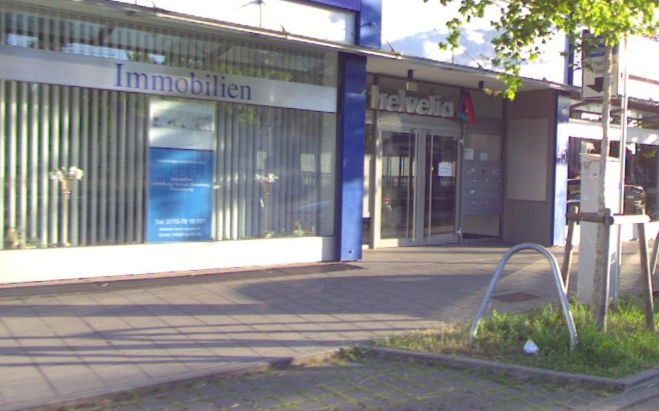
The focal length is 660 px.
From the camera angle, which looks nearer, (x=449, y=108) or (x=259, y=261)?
(x=259, y=261)

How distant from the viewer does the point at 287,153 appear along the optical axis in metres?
11.4

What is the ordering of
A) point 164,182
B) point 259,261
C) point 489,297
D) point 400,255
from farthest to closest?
point 400,255
point 259,261
point 164,182
point 489,297

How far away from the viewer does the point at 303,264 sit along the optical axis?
9.39 metres

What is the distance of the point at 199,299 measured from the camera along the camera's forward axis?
23.3 feet

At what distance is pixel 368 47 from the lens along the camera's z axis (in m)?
8.82

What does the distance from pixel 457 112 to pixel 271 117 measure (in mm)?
4447

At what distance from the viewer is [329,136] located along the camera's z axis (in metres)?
10.3

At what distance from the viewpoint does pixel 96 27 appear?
859 centimetres

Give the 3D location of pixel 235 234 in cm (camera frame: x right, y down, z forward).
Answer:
(-133, 39, 971)

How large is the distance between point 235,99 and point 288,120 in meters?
2.13

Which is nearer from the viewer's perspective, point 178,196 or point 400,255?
point 178,196

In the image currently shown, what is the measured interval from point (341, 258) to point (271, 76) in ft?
9.21

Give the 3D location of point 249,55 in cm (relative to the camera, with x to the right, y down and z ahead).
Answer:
(-113, -208, 973)

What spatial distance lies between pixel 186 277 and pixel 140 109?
7.34 ft

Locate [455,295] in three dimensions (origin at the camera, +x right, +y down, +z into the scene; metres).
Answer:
(1.48, 1.01, 7.67)

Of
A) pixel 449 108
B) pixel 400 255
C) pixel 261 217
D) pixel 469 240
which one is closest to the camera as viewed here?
pixel 261 217

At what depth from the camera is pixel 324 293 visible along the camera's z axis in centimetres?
756

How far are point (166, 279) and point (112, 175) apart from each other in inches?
62.6

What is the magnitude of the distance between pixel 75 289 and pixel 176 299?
3.69 feet

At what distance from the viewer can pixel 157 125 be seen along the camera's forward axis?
8649mm

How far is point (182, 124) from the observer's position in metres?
8.82

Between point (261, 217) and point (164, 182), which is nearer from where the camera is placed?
point (164, 182)
